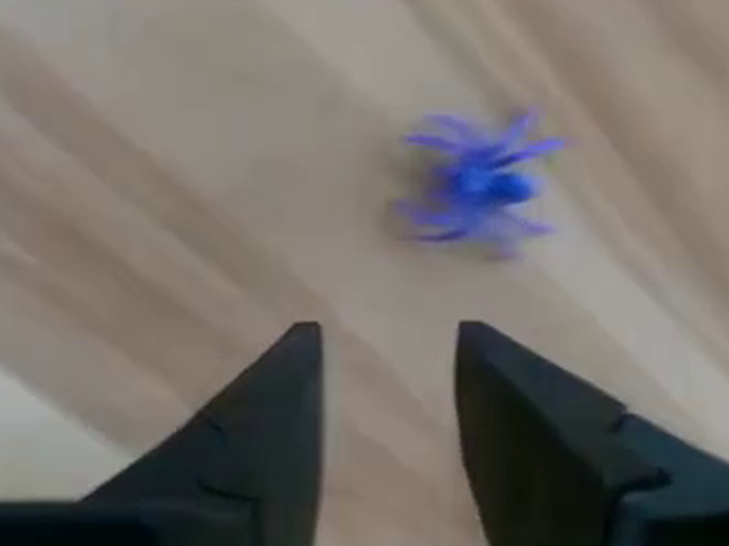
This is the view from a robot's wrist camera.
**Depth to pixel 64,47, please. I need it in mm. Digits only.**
122

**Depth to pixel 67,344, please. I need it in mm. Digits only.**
141

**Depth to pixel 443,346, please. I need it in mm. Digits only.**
153

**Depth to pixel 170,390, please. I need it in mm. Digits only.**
148

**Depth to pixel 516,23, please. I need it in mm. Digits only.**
132

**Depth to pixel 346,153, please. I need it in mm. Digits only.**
136

